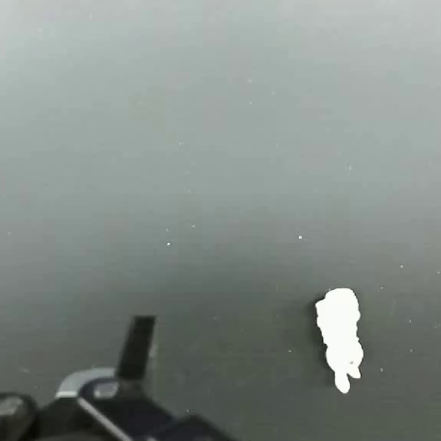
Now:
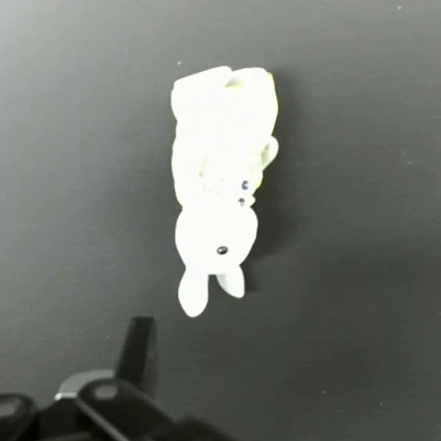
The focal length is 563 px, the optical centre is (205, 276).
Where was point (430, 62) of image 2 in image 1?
[286, 169]
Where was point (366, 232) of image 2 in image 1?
[248, 239]
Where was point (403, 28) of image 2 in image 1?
[277, 152]
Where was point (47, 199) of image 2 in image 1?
[101, 190]
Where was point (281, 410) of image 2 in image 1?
[190, 325]
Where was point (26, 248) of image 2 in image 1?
[82, 212]
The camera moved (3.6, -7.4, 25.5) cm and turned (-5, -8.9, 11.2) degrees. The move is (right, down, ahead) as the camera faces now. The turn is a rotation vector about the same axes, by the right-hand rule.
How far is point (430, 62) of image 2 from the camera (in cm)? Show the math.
In image 1: (286, 169)
Lens distortion: small
Without the rotation = (286, 169) rotated by (5, 8.9, -11.2) degrees = (351, 89)
Parallax in x = 351 − 430 = -79 px
Pixels from centre = 351 − 205 = 146 px
Depth = (focal length × move right − pixels from centre × move ahead) / parallax = (563 × 3.6 − 146 × 25.5) / (-79) = (2026.8 − 3723) / (-79) = -1696.2 / (-79) = 21.5 cm
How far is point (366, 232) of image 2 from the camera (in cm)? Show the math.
In image 1: (248, 239)
Lens distortion: small
Without the rotation = (248, 239) rotated by (5, 8.9, -11.2) degrees = (325, 171)
Parallax in y = 171 − 232 = -61 px
Pixels from centre = 171 − 276 = -105 px
Depth = (focal length × move down − pixels from centre × move ahead) / parallax = (563 × (-7.4) − (-105) × 25.5) / (-61) = (-4166.2 − (-2677.5)) / (-61) = -1488.7 / (-61) = 24.4 cm
